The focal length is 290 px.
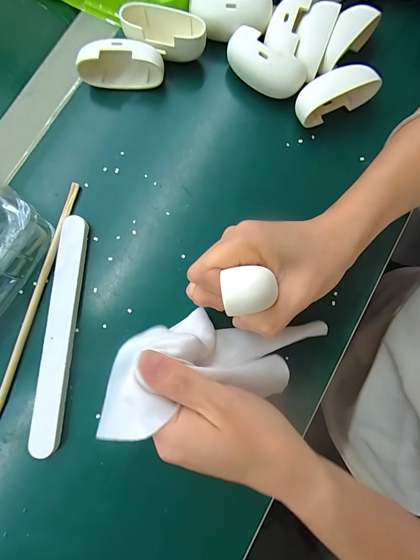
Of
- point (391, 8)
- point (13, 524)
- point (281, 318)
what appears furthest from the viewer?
point (391, 8)

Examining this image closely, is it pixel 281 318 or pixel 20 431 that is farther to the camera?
pixel 20 431

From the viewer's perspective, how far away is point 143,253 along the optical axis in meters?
0.231

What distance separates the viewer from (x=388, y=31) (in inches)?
10.19

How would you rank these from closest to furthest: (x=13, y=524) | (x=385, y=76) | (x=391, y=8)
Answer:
(x=13, y=524) → (x=391, y=8) → (x=385, y=76)

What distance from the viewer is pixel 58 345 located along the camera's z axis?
0.697 feet

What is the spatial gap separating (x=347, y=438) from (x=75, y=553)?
1.013 feet

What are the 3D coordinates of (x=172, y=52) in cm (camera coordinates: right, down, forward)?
(-3.1, -18.9, 24.0)

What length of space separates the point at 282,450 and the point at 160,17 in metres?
0.326

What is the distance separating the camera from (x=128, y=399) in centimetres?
15.1

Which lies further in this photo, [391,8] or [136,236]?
[391,8]

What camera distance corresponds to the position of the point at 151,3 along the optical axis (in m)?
0.233

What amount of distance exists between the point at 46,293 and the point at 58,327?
31mm

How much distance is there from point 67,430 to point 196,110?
10.86 inches

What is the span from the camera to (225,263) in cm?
15.0

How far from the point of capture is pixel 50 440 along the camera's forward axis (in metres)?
0.201

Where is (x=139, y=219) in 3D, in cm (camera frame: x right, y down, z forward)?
(-5.7, -4.9, 23.4)

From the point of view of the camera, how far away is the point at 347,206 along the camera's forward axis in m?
0.185

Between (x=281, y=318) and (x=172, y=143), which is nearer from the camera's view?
(x=281, y=318)

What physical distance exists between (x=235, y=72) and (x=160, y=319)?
0.216 metres

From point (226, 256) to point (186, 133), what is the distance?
15.0 cm

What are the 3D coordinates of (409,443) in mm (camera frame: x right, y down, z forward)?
(210, 172, 304)

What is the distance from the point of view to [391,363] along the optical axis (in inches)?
12.21
